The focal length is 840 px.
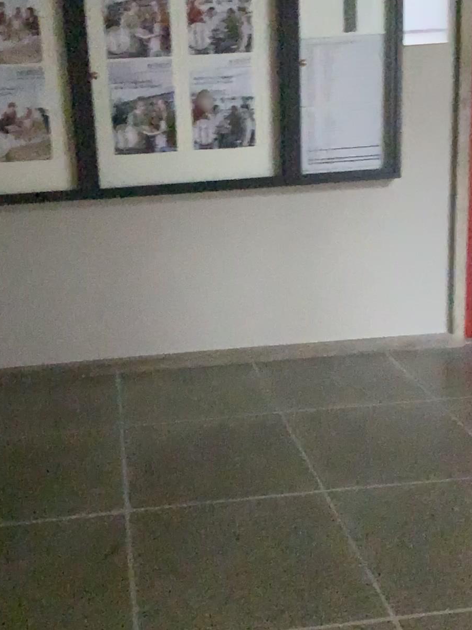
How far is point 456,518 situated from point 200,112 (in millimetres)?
2133

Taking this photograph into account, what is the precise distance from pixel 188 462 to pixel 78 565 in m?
0.72

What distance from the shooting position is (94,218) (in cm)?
393

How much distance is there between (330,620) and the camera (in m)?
2.25

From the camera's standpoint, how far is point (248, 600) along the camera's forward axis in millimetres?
2332

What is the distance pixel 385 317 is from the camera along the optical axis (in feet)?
14.1

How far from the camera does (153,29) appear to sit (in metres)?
3.73

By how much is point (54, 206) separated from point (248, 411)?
132 cm

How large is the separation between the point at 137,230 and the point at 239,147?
628 millimetres

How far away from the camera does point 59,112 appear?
147 inches

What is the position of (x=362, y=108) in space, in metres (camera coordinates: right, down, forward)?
(0.60, -0.99, 3.98)

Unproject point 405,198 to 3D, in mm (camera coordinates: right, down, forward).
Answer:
(833, -572, 4137)

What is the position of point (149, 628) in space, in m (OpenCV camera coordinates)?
(-0.23, 0.82, 2.22)

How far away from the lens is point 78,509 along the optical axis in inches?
111

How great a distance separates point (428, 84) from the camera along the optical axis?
399 centimetres

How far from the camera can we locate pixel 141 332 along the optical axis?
162 inches

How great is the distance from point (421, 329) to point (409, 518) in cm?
174
